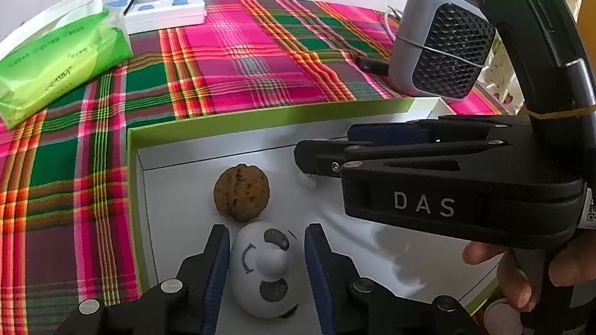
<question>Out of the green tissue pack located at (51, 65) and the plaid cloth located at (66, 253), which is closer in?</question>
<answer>The plaid cloth.</answer>
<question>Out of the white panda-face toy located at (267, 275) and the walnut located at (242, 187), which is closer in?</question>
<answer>The white panda-face toy.</answer>
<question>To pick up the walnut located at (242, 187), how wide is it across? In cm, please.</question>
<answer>2.8 centimetres.</answer>
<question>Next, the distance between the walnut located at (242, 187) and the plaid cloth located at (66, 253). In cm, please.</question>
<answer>10.5 centimetres.</answer>
